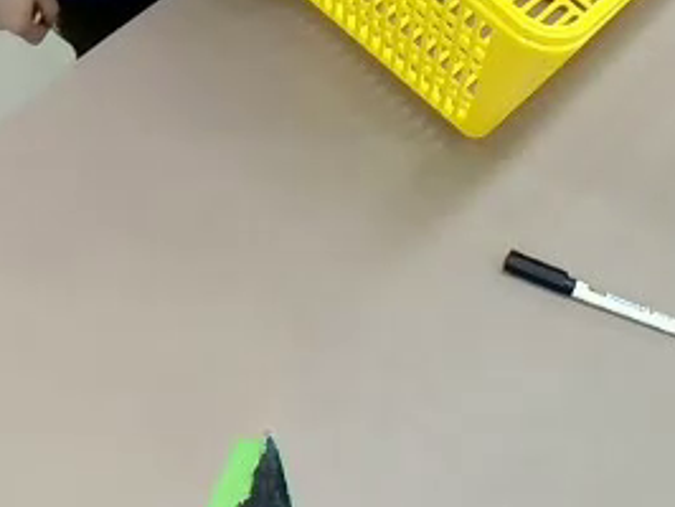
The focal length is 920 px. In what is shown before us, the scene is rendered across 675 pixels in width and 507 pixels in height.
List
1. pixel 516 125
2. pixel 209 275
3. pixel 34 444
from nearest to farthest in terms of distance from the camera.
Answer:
pixel 34 444
pixel 209 275
pixel 516 125

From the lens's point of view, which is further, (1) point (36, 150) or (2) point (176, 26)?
(2) point (176, 26)

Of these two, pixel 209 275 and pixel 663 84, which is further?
pixel 663 84

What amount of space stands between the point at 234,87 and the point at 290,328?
0.182 meters

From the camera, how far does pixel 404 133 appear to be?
0.650 meters

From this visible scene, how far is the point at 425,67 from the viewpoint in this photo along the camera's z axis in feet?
1.971

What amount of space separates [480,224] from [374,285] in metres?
0.088

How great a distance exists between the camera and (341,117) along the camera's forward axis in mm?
650

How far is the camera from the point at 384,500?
0.554m

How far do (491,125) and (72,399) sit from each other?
0.333m

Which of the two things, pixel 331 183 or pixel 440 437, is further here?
pixel 331 183

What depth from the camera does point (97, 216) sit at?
1.983ft

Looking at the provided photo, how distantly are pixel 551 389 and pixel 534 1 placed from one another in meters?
0.311

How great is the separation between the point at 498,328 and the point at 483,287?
0.098 ft

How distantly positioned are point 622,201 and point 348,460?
0.897 ft

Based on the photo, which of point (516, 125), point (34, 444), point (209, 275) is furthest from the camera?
point (516, 125)

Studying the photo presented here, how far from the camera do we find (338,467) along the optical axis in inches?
22.00

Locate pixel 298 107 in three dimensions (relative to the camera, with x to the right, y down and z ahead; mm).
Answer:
(-29, -103, 649)

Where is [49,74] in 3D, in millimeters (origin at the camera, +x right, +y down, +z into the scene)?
(-544, -320, 1645)

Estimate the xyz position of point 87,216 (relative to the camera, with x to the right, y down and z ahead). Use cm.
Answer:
(-16.8, -2.2, 60.4)

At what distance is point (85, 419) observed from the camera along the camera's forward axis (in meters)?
0.555

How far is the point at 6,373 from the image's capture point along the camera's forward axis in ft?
1.839

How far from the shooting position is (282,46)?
26.25 inches
